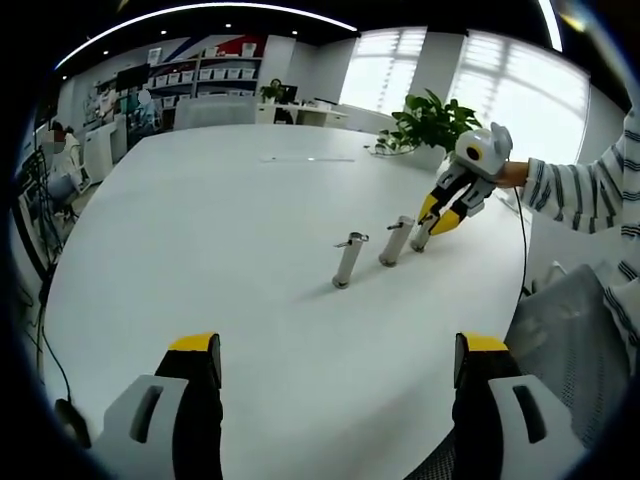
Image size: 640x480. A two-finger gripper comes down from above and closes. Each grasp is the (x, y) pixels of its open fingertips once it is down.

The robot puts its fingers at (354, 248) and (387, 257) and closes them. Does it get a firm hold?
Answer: No

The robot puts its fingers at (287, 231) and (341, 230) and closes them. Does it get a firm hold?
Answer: No

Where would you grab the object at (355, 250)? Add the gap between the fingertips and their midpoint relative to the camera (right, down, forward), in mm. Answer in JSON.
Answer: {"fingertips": [[320, 249], [373, 272]], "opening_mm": 56, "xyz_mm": [13, 15, 204]}

